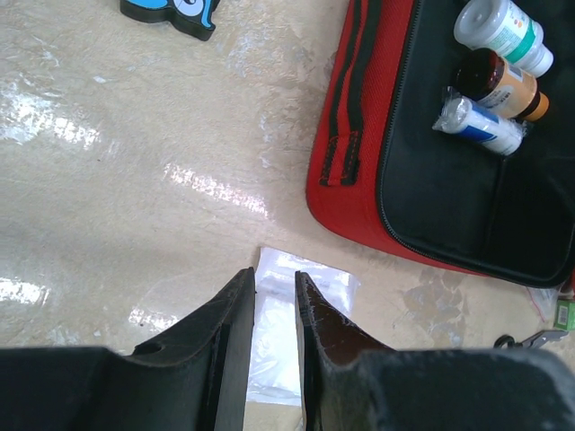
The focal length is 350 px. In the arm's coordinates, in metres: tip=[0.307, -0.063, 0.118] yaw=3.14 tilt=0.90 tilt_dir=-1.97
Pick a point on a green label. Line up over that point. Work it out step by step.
Green label: pixel (522, 49)
Spot straight below the gripper: (213, 248)
Error right in the image ≈ 0.263 m
Error up in the image ≈ 0.169 m
Image right, in the arm's axes = (cos(yaw), sin(yaw)) = (cos(3.14), sin(3.14)) = (-1.000, 0.002)
Image up, in the arm's axes = (-sin(yaw), cos(yaw)) = (-0.002, -1.000)
Move = error right · image right + error up · image up = 0.263 · (-1.000, 0.002) + 0.169 · (-0.002, -1.000) = (-0.263, -0.168) m
Target = tip + move = (0.307, -0.063) + (-0.263, -0.168) = (0.044, -0.231) m
Length of the move = √((-0.263)² + (-0.168)²) = 0.312 m
Lined up before the move (within 0.02 m)? 0.312 ≥ 0.02, so no
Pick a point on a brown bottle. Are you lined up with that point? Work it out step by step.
Brown bottle: pixel (504, 89)
Spot straight below the gripper: (213, 248)
Error right in the image ≈ 0.236 m
Error up in the image ≈ 0.130 m
Image right, in the arm's axes = (cos(yaw), sin(yaw)) = (cos(3.14), sin(3.14)) = (-1.000, 0.002)
Image up, in the arm's axes = (-sin(yaw), cos(yaw)) = (-0.002, -1.000)
Move = error right · image right + error up · image up = 0.236 · (-1.000, 0.002) + 0.130 · (-0.002, -1.000) = (-0.236, -0.130) m
Target = tip + move = (0.307, -0.063) + (-0.236, -0.130) = (0.071, -0.193) m
Length of the move = √((-0.236)² + (-0.130)²) = 0.269 m
Lined up (within 0.02 m)? 0.269 ≥ 0.02, so no
